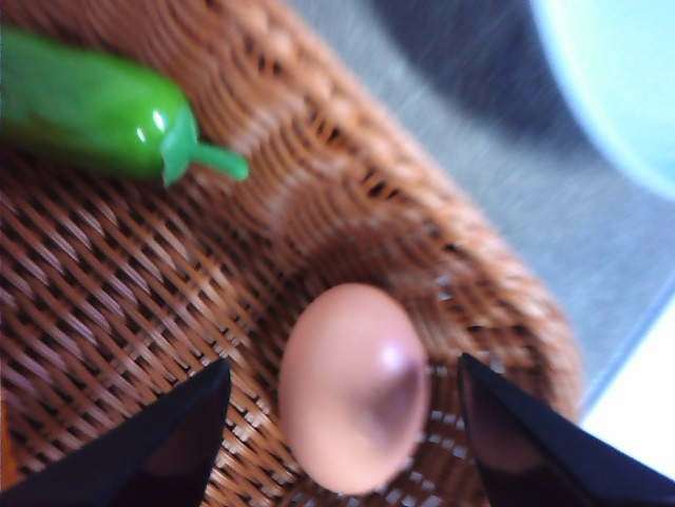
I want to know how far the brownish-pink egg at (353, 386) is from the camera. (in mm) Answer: Roughly 130 millimetres
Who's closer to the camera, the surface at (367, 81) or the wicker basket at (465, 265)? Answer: The wicker basket at (465, 265)
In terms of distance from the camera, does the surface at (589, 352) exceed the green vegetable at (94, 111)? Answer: Yes
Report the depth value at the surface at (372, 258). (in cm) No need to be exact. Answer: Roughly 15 centimetres
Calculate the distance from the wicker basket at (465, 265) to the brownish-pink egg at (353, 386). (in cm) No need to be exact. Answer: Roughly 4 centimetres
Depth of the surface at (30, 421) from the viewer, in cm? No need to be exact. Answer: Roughly 14 centimetres
